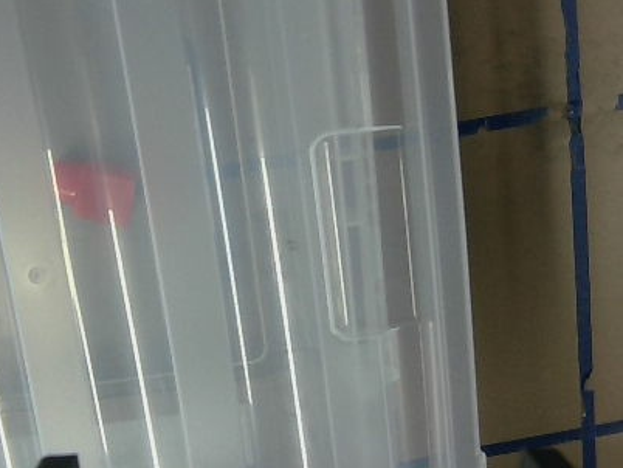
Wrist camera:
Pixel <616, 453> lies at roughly 56.1 cm from the camera.
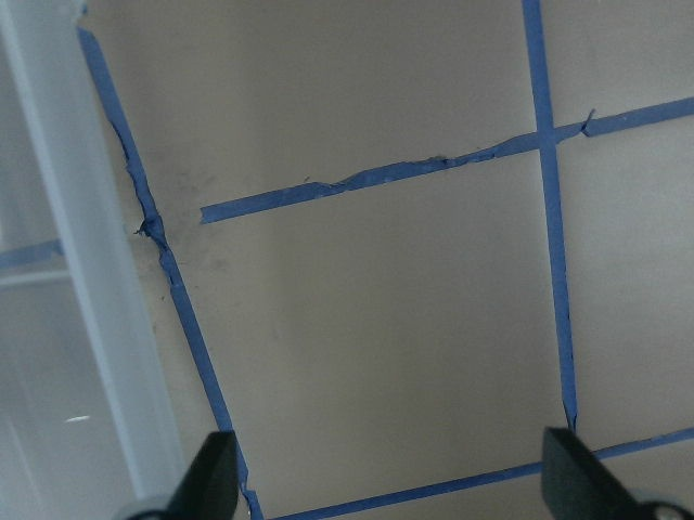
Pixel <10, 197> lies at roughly 29.3 cm from the camera.
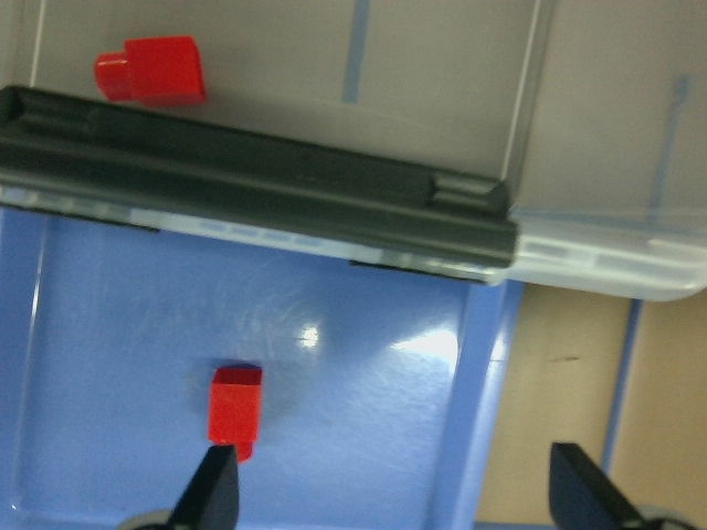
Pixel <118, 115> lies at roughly 16.7 cm from the camera.
